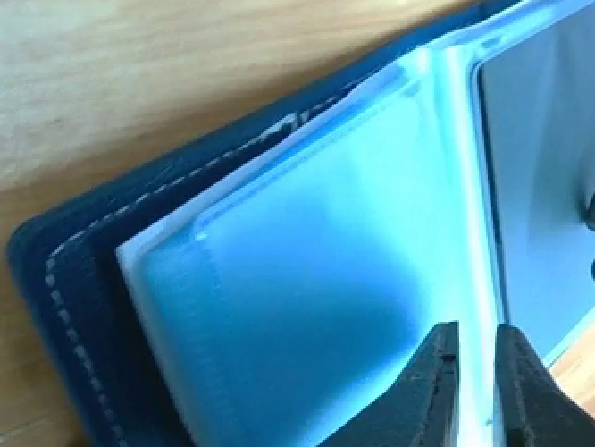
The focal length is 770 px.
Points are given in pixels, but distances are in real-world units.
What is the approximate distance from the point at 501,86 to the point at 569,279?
0.063 metres

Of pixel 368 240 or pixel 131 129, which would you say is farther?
pixel 368 240

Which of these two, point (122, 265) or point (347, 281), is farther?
point (347, 281)

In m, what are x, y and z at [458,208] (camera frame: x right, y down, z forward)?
(0.033, -0.003, 0.158)

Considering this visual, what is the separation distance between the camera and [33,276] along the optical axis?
110 mm

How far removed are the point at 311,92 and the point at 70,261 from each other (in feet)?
0.155

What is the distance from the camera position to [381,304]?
147mm

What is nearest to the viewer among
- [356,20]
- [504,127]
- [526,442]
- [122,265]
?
[526,442]

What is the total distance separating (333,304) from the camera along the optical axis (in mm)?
139

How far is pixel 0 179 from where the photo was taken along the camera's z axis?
109mm

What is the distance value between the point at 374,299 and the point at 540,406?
5.3 centimetres

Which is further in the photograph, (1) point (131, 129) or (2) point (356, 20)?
(2) point (356, 20)

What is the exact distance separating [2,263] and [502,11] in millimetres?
106

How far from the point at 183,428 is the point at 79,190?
0.039 m

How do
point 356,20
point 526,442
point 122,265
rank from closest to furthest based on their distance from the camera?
point 526,442 → point 122,265 → point 356,20

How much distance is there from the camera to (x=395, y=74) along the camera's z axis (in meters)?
0.141

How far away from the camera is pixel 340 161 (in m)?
0.135

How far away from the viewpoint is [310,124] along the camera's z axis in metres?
0.131

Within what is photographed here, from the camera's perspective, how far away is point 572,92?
0.177 meters

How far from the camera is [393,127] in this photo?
14.1 centimetres

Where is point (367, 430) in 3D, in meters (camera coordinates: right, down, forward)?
(0.008, 0.024, 0.092)

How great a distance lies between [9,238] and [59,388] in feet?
0.079

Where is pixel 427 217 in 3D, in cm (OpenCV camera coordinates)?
(2.6, -0.1, 15.2)
